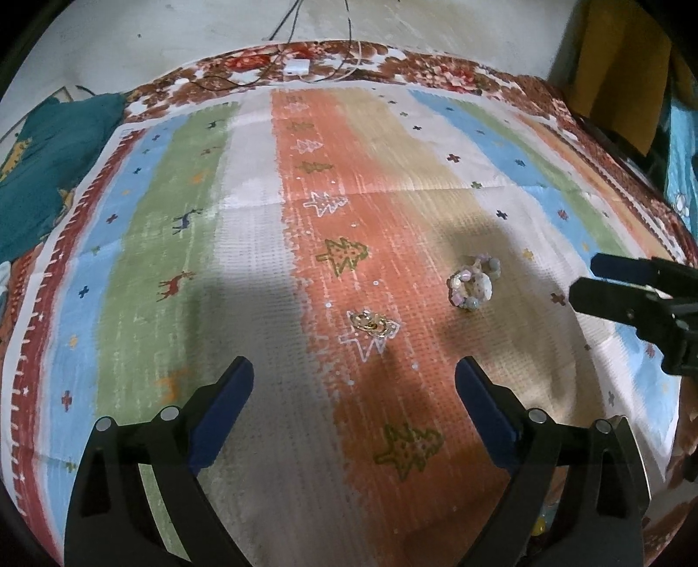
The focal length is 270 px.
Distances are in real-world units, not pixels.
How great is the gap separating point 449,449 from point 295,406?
0.10 meters

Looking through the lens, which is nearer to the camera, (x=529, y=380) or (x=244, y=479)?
(x=244, y=479)

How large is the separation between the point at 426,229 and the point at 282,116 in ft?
1.06

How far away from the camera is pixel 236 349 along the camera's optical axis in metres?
0.16

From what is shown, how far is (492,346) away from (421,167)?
23.2 cm

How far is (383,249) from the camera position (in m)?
0.22

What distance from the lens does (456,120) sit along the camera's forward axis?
1.404ft

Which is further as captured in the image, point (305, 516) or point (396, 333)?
point (396, 333)

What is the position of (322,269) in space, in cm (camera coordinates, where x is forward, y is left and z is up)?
(20.4, 2.4, 1.4)

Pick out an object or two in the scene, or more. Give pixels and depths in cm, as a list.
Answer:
- white charger (296, 67): 54.1 cm
- striped mat (174, 217): 22.6 cm

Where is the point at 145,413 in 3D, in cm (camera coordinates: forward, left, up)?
(12.6, 14.1, -8.5)

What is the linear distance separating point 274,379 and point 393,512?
11.0cm

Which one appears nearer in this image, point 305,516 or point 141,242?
point 305,516

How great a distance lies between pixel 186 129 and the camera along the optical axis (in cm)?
35.1

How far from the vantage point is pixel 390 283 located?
0.20m

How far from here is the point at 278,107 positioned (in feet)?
1.28

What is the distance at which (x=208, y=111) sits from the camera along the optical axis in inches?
15.51

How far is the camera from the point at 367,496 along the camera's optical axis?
11.9 cm
